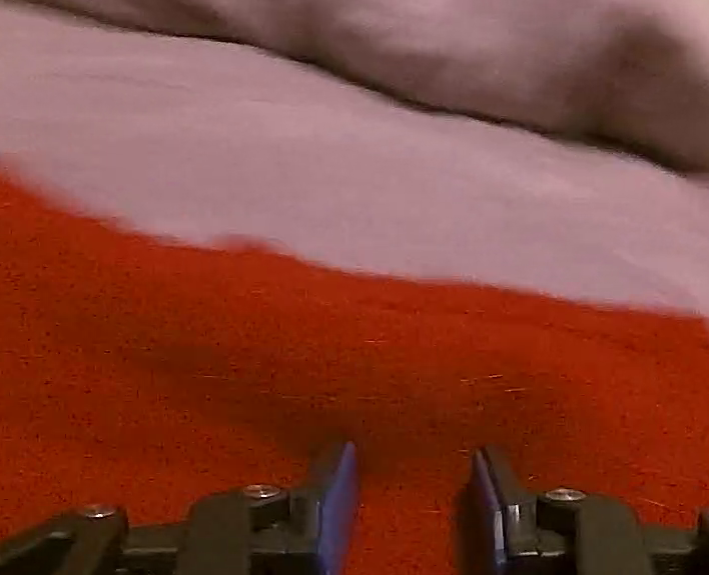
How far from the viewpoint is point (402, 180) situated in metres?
0.43

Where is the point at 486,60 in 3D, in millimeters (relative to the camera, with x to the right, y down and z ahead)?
(113, -199, 627)

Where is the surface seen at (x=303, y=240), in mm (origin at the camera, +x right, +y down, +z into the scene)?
(-22, -21, 330)

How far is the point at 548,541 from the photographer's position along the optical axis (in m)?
0.10

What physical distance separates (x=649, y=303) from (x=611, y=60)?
1.103 feet

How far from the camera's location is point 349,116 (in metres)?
0.54

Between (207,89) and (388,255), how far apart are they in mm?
255

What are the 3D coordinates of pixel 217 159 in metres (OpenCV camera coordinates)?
(-0.075, -0.069, 0.398)

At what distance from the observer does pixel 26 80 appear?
0.46 metres

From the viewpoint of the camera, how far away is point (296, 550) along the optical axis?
93 mm

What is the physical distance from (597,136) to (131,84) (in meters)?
0.43

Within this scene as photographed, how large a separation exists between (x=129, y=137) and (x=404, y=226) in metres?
0.16

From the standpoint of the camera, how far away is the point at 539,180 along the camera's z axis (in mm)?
500

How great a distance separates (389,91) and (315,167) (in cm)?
25.7

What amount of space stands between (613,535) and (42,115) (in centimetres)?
40.6

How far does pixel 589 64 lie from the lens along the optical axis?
0.61 m

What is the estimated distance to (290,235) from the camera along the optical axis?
33.3 centimetres

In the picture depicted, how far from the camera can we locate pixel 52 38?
0.57 m
